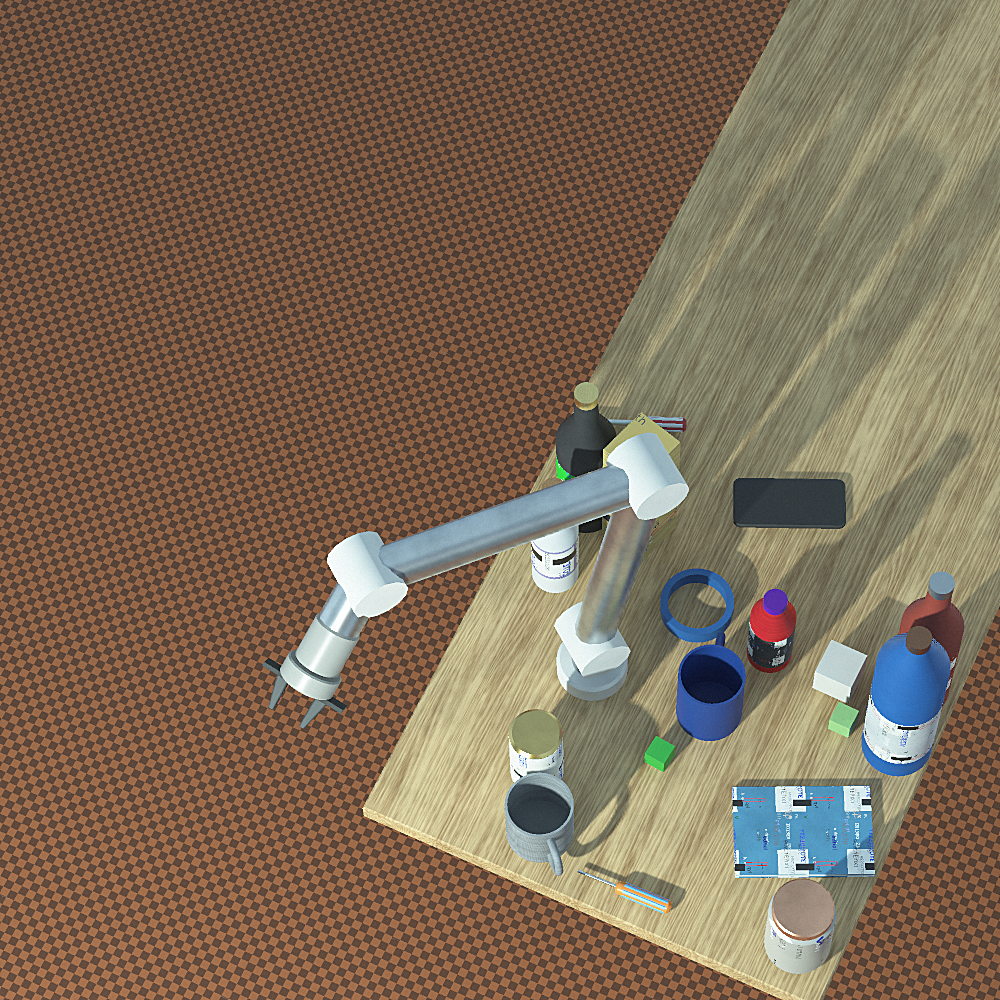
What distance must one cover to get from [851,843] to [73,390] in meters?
1.89

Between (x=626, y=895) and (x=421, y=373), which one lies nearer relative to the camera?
(x=626, y=895)

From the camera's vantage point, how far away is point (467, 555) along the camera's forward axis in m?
3.68

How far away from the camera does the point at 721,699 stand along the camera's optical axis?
405.5 centimetres

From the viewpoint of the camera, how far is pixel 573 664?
4042 millimetres

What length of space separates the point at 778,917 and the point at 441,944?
118.0 cm

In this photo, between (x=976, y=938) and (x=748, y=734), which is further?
(x=976, y=938)

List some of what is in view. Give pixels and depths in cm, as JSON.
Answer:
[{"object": "cube", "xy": [843, 719], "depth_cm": 401.3}, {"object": "can", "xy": [536, 744], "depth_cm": 390.4}]

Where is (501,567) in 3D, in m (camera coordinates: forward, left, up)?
(4.153, -0.002, -0.087)

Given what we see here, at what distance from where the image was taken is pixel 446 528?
3.68m

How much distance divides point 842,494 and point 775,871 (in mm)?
531

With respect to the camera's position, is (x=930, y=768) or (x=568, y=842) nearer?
(x=568, y=842)

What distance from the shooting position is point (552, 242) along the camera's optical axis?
5454 mm

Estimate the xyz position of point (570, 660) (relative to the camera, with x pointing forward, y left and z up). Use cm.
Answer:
(405.1, -8.9, -20.2)

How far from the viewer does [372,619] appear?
5135mm

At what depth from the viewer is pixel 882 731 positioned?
390.9 centimetres

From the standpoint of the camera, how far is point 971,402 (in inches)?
167.29

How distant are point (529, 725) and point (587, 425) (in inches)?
14.78
